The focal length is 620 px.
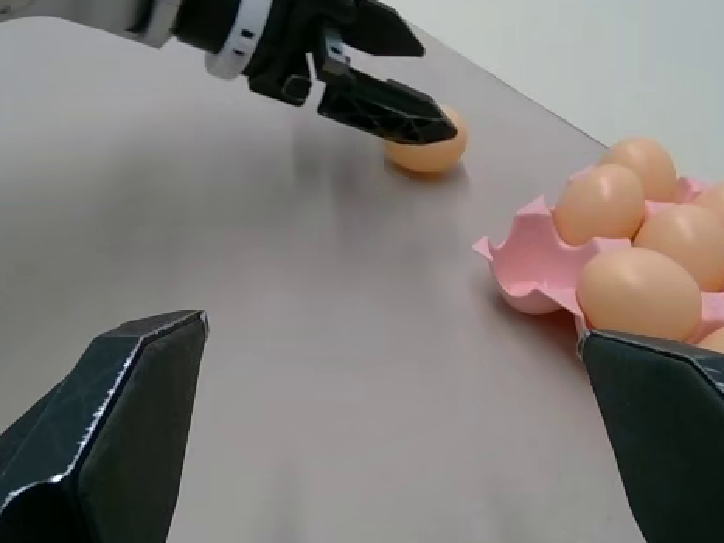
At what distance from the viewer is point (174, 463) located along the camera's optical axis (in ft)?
0.27

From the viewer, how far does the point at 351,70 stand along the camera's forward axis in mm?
284

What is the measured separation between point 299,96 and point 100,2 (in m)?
0.10

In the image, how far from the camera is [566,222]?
29.4 centimetres

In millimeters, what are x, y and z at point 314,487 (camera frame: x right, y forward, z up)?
(-17, 216, -78)

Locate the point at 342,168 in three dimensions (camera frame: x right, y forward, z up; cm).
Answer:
(-1.2, 36.6, 6.1)

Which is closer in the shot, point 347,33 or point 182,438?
point 182,438

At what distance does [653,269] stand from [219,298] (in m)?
0.18

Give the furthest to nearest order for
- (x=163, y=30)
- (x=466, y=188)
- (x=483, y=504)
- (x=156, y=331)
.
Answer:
(x=466, y=188), (x=163, y=30), (x=483, y=504), (x=156, y=331)

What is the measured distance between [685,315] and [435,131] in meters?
0.15

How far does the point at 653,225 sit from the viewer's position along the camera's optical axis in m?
0.28

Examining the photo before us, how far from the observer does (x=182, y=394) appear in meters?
0.09

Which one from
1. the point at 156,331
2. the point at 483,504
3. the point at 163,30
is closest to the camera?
the point at 156,331

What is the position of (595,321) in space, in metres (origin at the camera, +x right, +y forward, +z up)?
(0.094, 0.247, -0.021)

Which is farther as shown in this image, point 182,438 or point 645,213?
point 645,213

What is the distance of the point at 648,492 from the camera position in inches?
3.28

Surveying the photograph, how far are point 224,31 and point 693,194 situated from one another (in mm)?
245

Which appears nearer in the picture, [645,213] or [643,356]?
[643,356]

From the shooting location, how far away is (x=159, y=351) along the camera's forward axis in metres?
0.08

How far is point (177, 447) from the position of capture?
84 mm

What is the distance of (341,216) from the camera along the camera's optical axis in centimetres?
33.5

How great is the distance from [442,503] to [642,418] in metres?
0.15

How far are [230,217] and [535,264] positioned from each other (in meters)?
0.16
